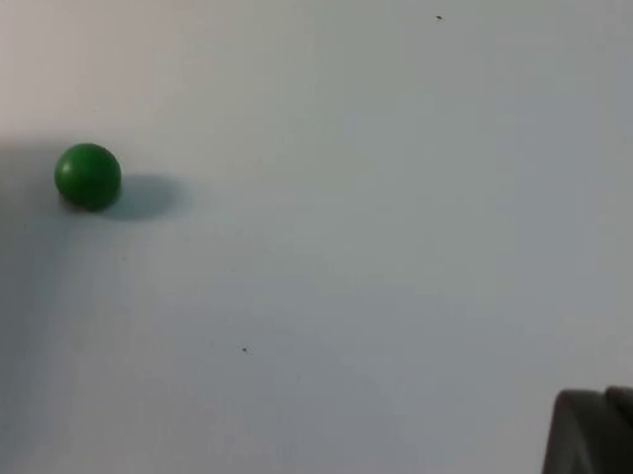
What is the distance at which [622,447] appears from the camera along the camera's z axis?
9.8 centimetres

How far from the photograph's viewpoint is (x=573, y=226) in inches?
19.42

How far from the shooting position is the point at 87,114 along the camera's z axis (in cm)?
59.6

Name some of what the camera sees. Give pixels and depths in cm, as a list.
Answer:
- ball [87, 176]: 50.2 cm

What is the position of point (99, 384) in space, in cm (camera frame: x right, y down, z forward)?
(-12.2, 8.3, 43.3)

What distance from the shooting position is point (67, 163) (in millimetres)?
504

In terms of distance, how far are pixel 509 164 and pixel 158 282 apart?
0.253 m

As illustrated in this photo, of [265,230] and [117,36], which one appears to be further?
[117,36]

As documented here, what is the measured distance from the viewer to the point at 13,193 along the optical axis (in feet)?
1.773

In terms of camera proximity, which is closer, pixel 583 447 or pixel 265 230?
pixel 583 447

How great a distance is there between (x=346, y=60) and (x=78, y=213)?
249mm

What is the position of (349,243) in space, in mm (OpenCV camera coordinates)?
(21, 4, 492)

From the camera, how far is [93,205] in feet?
1.696

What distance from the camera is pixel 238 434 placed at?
16.01 inches

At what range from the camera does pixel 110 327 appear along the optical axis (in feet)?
1.504

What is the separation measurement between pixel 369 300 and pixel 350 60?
246mm

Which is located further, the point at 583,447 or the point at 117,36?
the point at 117,36

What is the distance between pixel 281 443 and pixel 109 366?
0.113 m
